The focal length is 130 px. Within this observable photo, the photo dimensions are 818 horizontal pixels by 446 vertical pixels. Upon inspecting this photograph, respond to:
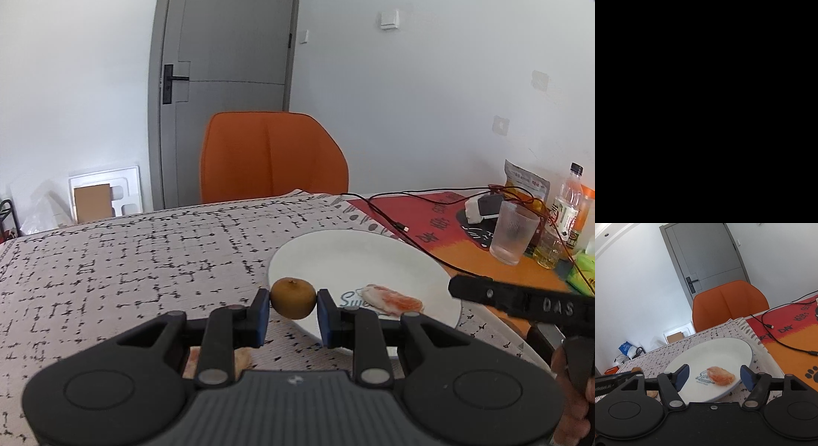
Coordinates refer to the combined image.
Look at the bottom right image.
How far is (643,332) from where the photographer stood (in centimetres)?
185.5

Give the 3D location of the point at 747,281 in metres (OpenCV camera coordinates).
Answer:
(0.561, -0.730, 1.588)

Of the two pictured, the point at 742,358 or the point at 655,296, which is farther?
the point at 655,296

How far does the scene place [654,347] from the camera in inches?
68.24

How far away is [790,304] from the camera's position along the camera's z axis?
0.468 m

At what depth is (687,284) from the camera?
1611 millimetres

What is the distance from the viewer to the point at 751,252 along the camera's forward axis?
1119 mm

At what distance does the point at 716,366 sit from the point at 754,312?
1.921 feet

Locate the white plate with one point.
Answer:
(719, 350)

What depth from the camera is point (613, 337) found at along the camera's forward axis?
187.3 cm

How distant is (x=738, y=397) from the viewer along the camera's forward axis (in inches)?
7.50

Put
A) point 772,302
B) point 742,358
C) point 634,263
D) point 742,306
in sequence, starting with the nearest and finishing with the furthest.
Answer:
1. point 742,358
2. point 742,306
3. point 772,302
4. point 634,263

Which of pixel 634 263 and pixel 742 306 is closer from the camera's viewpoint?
pixel 742 306

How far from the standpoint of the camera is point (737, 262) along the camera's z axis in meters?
1.502

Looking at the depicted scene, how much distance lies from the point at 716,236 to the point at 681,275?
74.2 centimetres

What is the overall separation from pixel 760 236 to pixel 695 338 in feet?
3.384

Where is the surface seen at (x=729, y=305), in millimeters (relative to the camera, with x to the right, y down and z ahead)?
(149, -189, 798)

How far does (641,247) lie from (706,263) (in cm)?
104.2
